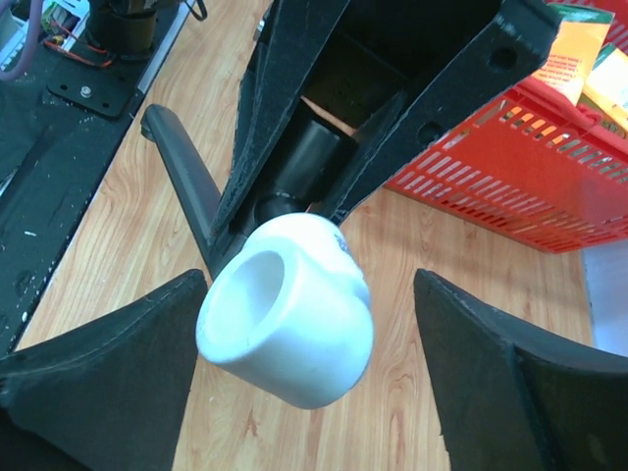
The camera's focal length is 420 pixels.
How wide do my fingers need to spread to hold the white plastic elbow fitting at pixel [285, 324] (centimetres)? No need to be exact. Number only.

5

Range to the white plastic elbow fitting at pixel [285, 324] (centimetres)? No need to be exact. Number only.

10

